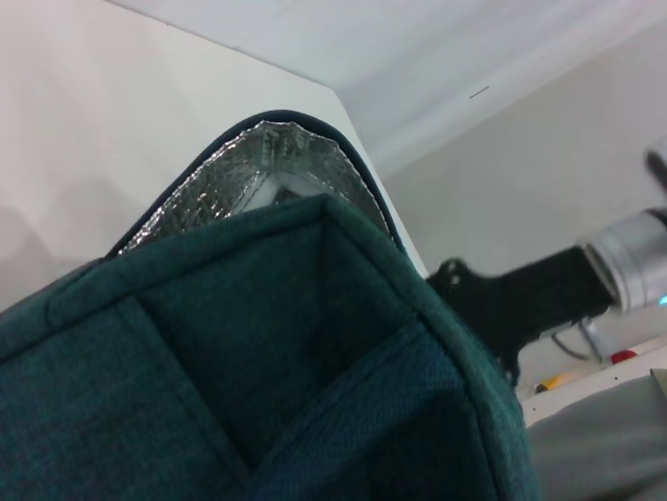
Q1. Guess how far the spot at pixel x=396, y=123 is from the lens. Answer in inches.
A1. Approximately 46.9 in.

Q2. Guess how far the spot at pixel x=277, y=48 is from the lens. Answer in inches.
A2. Approximately 26.2 in.

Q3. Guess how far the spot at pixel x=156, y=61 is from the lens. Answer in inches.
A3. Approximately 19.4 in.

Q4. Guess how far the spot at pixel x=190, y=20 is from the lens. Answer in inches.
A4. Approximately 21.3 in.

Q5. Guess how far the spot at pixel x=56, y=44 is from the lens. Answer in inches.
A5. Approximately 15.6 in.

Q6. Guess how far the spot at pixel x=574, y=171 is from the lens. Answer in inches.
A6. Approximately 61.6 in.

